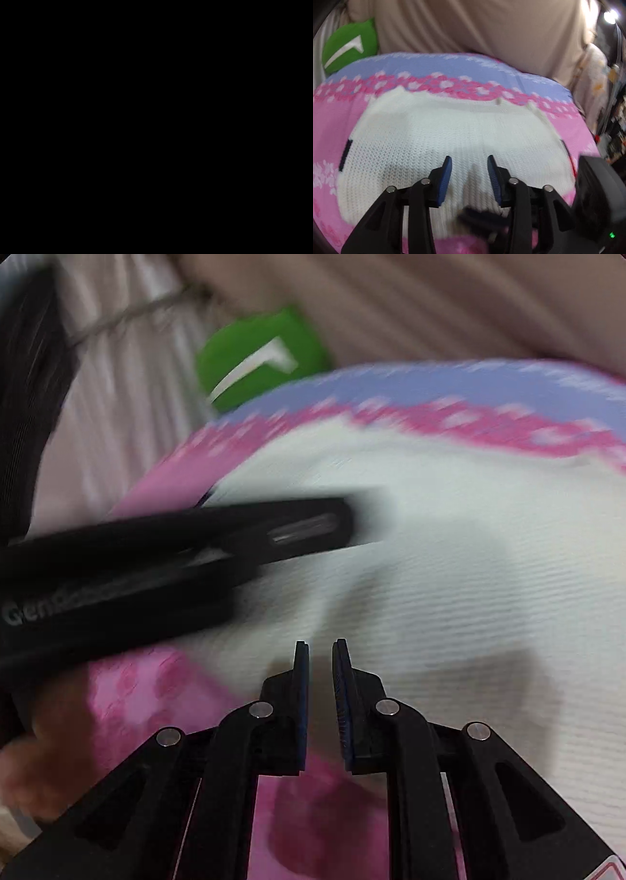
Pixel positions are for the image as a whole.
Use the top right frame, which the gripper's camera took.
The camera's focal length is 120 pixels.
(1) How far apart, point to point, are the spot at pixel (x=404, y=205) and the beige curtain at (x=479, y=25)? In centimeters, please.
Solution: 54.7 centimeters
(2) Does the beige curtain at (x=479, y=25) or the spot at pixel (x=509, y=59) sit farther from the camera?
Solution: The spot at pixel (x=509, y=59)
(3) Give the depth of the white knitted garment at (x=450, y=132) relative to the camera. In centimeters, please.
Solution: 16.4 centimeters
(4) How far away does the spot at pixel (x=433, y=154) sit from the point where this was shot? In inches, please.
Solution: 5.3 inches
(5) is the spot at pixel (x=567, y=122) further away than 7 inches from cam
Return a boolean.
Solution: True
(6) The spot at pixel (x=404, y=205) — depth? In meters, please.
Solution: 0.064 meters
